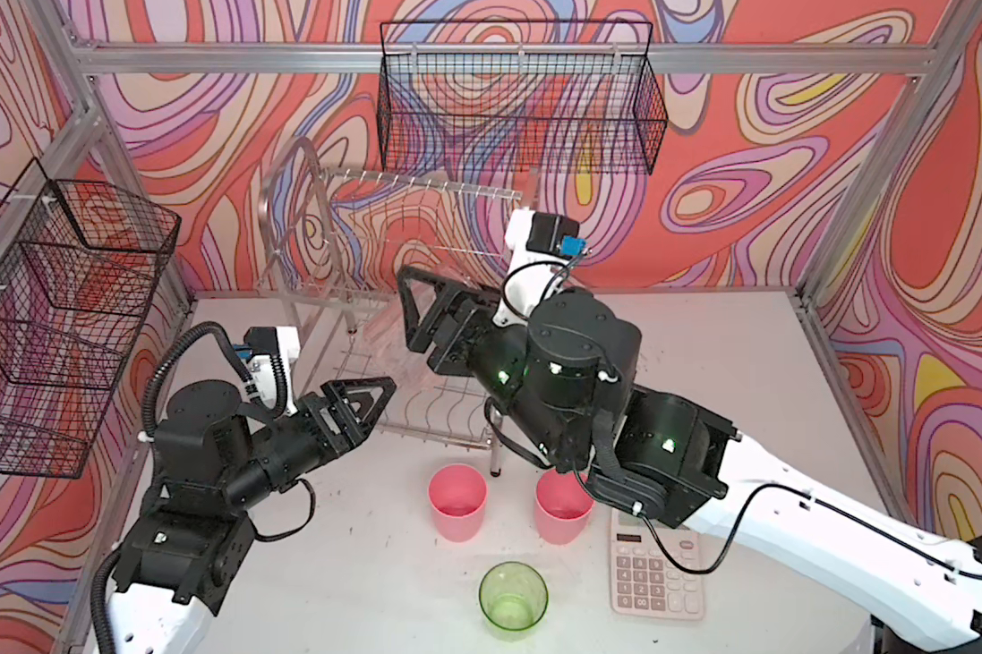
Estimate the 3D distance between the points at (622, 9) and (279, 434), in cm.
74.4
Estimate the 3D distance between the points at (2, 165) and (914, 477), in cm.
132.1
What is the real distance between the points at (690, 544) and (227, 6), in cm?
96.9
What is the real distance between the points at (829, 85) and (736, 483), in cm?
83.4
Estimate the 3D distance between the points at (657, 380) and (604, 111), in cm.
45.6
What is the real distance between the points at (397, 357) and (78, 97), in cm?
59.4
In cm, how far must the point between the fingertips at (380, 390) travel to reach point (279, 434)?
12.7
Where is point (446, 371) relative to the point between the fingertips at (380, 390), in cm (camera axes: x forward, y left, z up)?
-17.8, -7.5, 2.4
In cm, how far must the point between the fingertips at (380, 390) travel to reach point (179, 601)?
28.3
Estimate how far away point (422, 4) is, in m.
0.898
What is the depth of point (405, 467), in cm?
97.4
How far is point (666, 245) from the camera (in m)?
1.215
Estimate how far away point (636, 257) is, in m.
1.228
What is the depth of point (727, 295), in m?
1.271
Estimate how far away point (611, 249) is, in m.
1.221
